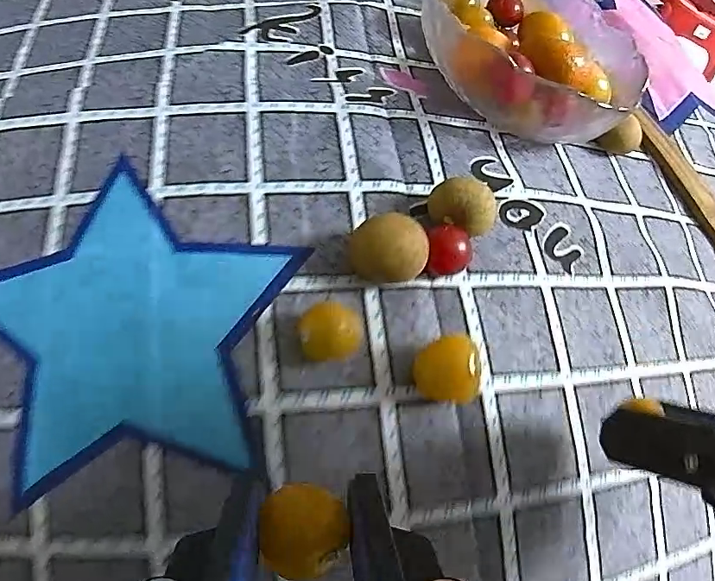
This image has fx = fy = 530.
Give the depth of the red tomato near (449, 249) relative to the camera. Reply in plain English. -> From where the picture was taken, the red tomato near (449, 249) is about 19.4 cm away.
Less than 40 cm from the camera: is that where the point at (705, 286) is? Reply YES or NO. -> YES
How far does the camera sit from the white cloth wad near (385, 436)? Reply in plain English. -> There isn't a white cloth wad in this view.
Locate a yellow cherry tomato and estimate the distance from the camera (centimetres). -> (300, 534), 10.4 cm
